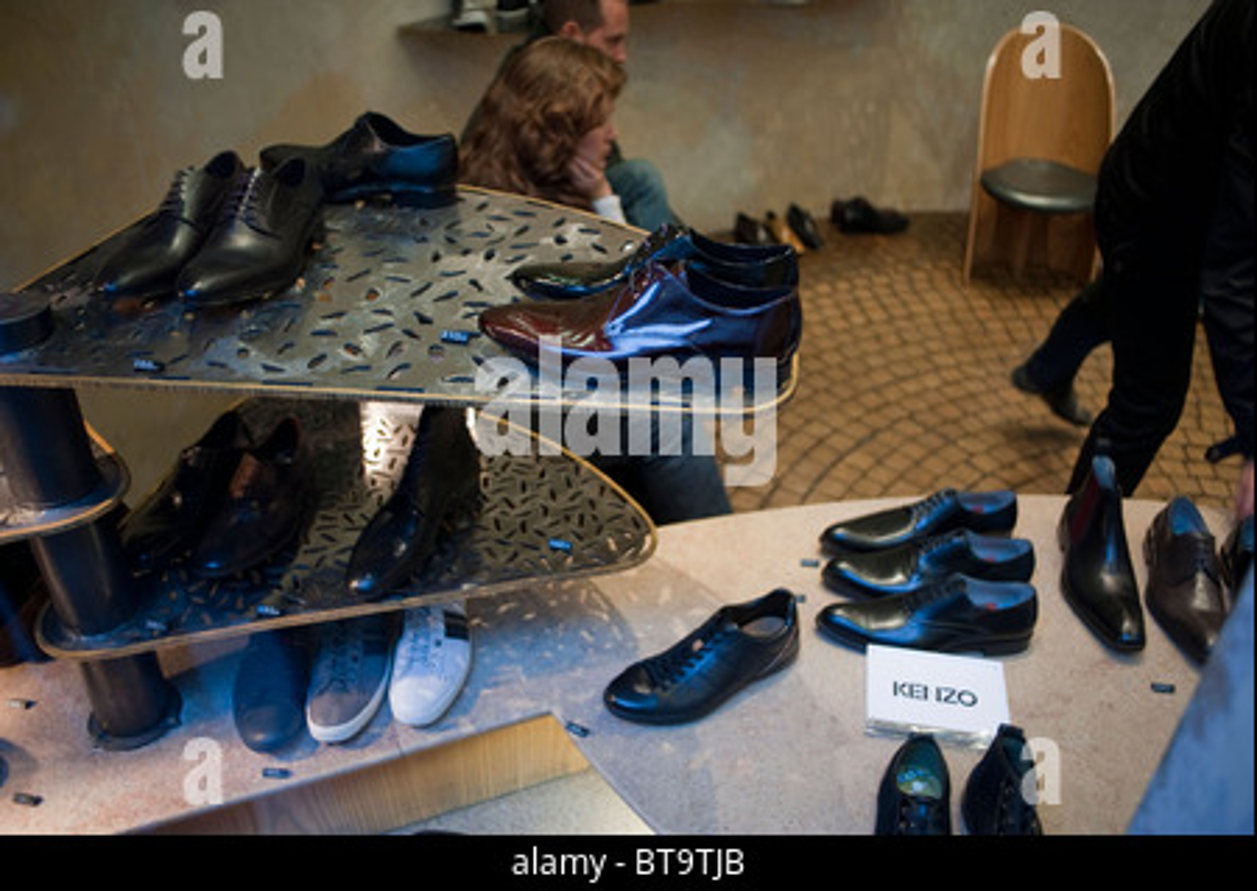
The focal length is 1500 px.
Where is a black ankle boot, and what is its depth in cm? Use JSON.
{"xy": [1101, 560], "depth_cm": 182.5}
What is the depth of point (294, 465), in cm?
170.2
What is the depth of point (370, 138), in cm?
162.3
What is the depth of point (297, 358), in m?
1.405
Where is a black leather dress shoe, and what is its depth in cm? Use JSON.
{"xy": [655, 322], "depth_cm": 139.6}
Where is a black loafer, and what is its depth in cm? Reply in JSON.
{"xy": [663, 252], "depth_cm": 147.0}
